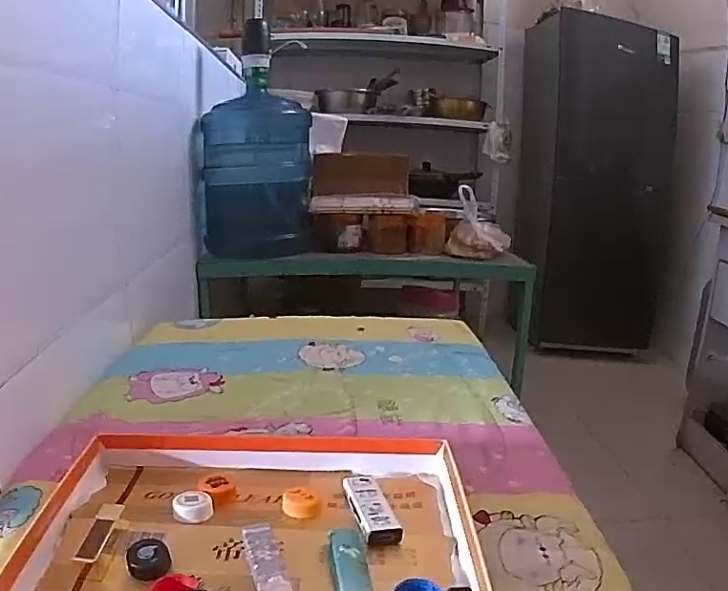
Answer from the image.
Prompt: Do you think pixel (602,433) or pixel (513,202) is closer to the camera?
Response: That's pixel (602,433).

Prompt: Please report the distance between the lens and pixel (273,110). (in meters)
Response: 1.3 m from the camera.

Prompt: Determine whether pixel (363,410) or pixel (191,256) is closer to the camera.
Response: Pixel (363,410) is closer.

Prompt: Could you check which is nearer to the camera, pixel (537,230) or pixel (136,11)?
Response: Pixel (136,11), I think.

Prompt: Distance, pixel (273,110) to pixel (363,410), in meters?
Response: Around 1.0 m, point to point.

